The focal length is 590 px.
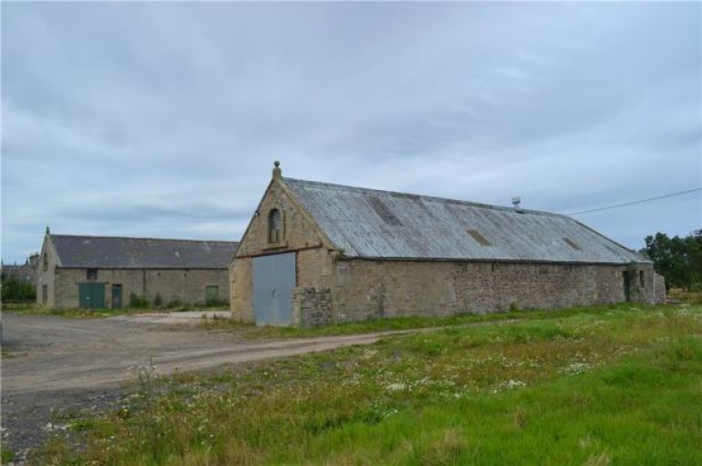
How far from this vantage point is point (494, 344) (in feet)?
44.2

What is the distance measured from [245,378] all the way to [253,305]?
51.0 feet

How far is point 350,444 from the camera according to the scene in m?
5.91

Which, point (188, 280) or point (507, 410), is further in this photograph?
point (188, 280)

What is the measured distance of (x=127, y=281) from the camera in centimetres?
4375

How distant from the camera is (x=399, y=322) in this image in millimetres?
22297

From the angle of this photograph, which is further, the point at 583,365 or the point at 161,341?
the point at 161,341

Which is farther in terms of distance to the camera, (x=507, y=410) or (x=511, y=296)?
(x=511, y=296)

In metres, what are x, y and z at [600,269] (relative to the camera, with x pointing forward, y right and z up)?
(33.25, 14.01, -2.03)

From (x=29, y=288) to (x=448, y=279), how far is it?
43865 mm

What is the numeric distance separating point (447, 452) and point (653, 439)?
2.04 m

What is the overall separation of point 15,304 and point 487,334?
4799 cm

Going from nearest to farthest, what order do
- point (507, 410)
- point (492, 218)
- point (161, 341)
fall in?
1. point (507, 410)
2. point (161, 341)
3. point (492, 218)

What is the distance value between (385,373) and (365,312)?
11927 millimetres

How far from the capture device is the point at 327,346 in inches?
609

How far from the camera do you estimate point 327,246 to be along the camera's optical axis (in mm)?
21719

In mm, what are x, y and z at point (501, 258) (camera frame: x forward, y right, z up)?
(27422, 6975, -1166)

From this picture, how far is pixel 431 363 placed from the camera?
11430mm

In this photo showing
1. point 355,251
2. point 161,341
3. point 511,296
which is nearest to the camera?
point 161,341

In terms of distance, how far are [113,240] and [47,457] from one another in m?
42.9

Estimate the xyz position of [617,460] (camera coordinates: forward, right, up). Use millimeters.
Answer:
(5012, 2259, -1933)

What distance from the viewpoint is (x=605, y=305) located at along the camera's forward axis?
1270 inches

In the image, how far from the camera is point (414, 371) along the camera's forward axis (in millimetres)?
10352
